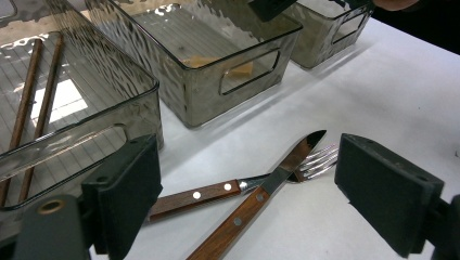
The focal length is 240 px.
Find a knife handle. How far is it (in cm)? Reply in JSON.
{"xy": [213, 247], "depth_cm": 16.7}
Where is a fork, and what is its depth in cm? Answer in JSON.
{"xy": [173, 204], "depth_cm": 18.3}
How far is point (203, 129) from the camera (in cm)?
24.6
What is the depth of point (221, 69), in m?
0.206
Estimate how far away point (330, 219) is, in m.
0.198
